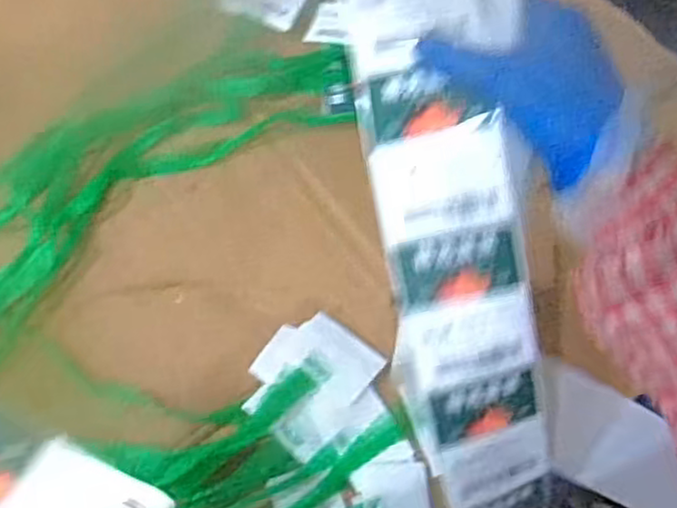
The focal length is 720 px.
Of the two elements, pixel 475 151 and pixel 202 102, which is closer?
pixel 475 151

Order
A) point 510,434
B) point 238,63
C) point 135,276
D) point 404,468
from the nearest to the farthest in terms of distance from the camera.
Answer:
1. point 510,434
2. point 404,468
3. point 135,276
4. point 238,63

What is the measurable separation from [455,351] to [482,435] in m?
0.06

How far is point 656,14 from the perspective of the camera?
616 millimetres

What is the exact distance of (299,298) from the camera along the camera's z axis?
0.49 metres

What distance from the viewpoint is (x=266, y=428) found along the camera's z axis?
0.45 m

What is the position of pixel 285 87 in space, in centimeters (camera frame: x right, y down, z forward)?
(-3.8, -12.6, 54.1)

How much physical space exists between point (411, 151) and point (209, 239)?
21.6cm

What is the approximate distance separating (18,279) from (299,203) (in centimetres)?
19.1

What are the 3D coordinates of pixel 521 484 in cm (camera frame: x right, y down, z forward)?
(10.6, 13.3, 41.0)

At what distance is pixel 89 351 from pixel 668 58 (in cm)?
46.2

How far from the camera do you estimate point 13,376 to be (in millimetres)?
458

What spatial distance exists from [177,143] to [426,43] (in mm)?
259

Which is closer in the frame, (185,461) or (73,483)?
(73,483)

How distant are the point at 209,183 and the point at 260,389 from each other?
0.16 meters

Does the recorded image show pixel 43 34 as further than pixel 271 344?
Yes

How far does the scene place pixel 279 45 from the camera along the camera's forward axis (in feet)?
1.81

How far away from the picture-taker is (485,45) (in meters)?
0.32

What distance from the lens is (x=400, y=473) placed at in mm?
435

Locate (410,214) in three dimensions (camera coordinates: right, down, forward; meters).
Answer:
(0.036, -0.019, 0.346)

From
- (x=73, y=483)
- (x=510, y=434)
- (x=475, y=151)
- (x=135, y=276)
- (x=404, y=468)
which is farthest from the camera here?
(x=135, y=276)

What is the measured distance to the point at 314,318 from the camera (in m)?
0.48

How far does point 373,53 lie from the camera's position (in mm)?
341
